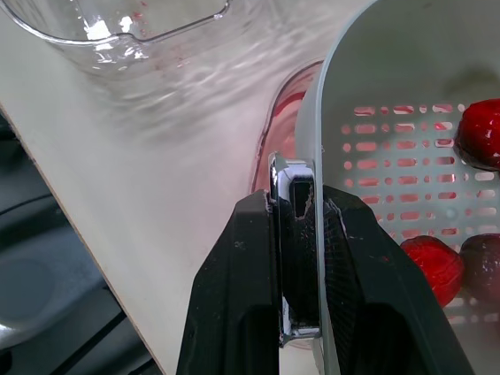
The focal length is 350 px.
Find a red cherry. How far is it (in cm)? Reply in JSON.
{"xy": [496, 131], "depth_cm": 12.3}
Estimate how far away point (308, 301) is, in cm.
7.4
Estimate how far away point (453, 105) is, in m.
0.143
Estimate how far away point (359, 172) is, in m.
0.135
